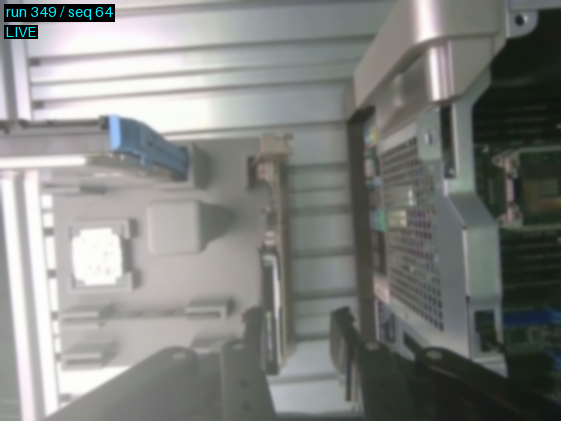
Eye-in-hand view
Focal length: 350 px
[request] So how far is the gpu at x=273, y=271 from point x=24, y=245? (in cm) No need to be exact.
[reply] 25 centimetres
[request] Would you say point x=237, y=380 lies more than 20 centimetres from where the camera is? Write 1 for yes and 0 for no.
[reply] 0
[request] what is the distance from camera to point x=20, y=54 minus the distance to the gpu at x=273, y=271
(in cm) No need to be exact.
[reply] 8 centimetres
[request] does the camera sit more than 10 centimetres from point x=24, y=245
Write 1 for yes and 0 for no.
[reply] 1
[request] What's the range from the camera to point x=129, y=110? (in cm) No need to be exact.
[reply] 32 centimetres
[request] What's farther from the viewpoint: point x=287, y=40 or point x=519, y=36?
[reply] point x=287, y=40
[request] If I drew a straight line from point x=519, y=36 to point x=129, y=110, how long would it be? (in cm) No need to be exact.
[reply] 30 centimetres
